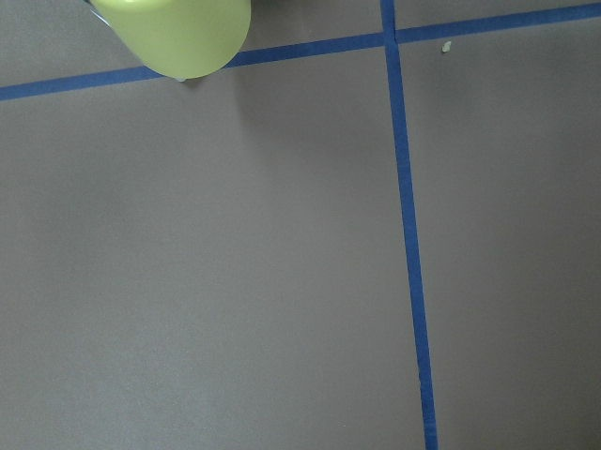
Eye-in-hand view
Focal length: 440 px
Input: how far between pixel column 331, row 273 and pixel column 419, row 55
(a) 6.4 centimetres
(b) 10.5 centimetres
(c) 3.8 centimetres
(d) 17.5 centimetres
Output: (d) 17.5 centimetres
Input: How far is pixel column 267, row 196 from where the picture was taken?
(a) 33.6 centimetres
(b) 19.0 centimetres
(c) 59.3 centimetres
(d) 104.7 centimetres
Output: (a) 33.6 centimetres
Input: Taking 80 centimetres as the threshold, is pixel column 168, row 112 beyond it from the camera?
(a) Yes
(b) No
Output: (b) No
